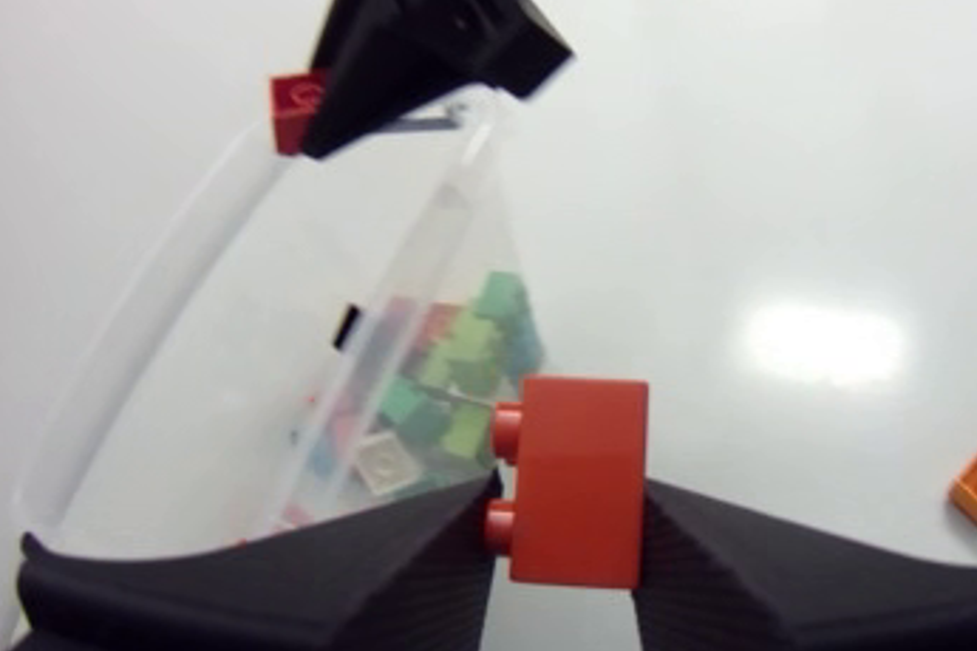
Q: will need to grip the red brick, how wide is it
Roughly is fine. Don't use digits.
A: twenty-one millimetres
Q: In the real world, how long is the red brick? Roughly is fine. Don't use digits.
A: thirty-four millimetres
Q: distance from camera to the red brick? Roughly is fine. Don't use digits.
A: one hundred millimetres
